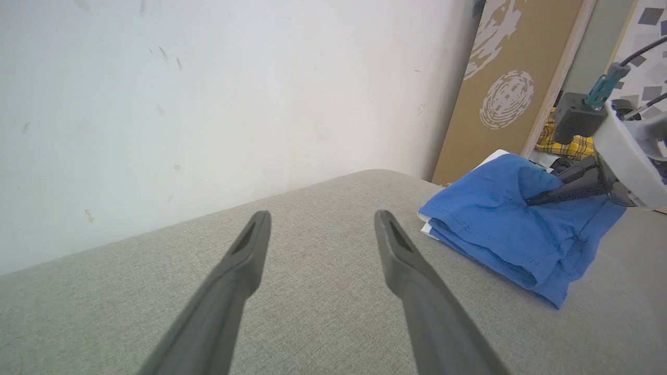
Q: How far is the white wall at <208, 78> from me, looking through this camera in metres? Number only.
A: 0.401
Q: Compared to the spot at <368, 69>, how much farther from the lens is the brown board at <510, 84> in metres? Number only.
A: 0.126
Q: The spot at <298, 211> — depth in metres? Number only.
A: 0.343
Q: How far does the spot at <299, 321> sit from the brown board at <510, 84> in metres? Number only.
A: 0.888
